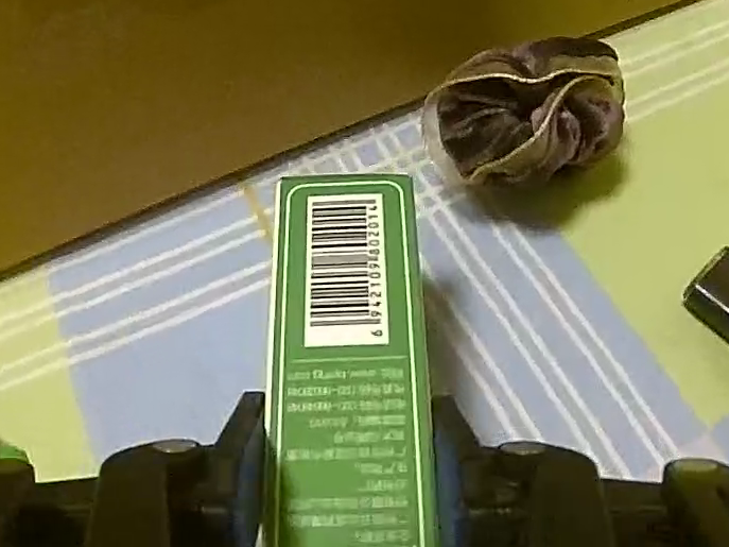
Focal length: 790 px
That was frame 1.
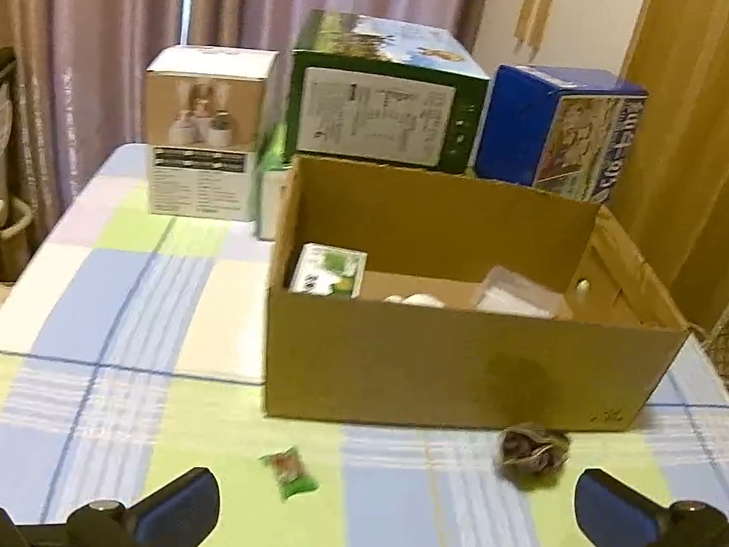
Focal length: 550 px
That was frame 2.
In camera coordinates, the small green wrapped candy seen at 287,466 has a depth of 0.385 metres.
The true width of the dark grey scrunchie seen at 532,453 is 0.055 metres.
